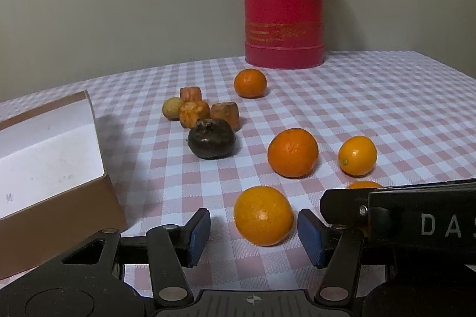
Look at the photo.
the mandarin seen at column 293, row 152 physical width: 3.7 centimeters
the dark round fruit seen at column 212, row 137 span across: 4.1 centimeters
the dark round fruit seen at column 212, row 137 depth from viewpoint: 22.8 centimeters
depth to the box seen at column 36, row 190: 19.6 centimeters
the mandarin seen at column 293, row 152 range from camera: 19.7 centimeters
